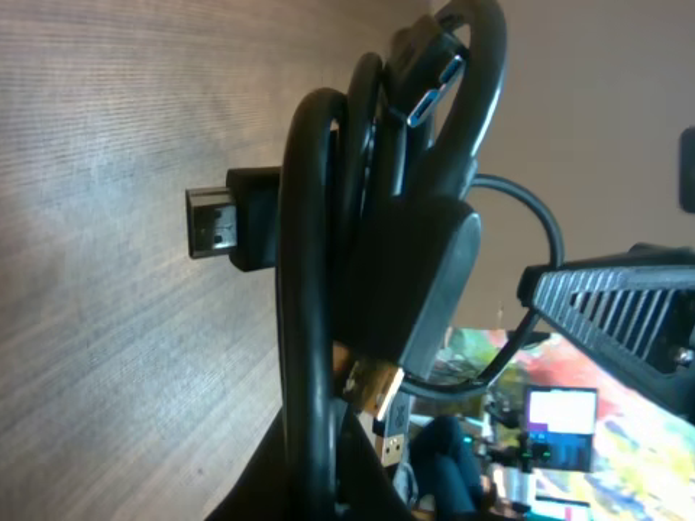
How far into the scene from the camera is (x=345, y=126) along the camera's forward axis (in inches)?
3.48

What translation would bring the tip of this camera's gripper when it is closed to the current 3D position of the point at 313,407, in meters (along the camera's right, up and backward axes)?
(0.002, 0.013, 0.028)

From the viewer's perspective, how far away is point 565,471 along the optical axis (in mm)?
2490

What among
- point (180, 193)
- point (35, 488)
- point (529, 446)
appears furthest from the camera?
point (529, 446)

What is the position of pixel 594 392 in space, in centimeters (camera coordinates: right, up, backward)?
(121.8, -65.7, -238.6)

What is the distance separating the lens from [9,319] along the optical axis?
14.8 cm

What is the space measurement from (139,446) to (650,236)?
0.834 metres

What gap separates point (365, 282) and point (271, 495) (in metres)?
0.038

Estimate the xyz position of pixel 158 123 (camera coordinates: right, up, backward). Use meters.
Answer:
(-0.086, 0.062, -0.209)

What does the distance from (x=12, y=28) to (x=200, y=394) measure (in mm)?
179

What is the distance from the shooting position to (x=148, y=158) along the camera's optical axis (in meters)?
0.204

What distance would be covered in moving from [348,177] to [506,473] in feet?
7.513

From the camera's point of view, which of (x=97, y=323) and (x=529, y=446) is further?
(x=529, y=446)

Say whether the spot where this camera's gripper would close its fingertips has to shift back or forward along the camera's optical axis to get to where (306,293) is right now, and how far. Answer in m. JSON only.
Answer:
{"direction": "back", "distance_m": 0.025}

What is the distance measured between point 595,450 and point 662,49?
2.271 m

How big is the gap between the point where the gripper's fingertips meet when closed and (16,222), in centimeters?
12.6

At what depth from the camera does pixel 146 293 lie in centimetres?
20.5

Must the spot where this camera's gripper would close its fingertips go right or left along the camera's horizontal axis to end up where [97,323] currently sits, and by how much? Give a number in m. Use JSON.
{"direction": "left", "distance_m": 0.093}

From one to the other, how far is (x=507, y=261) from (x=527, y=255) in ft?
0.118

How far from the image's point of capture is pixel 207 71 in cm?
24.1

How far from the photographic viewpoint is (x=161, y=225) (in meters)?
0.213

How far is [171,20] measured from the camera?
21.5 cm

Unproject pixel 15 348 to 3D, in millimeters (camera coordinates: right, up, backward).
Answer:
(-112, -29, -150)

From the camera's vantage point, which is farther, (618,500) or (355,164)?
(618,500)

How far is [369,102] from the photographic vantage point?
0.092 meters

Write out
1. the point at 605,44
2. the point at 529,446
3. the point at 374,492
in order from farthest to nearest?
the point at 529,446, the point at 605,44, the point at 374,492

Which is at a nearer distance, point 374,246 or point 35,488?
point 374,246
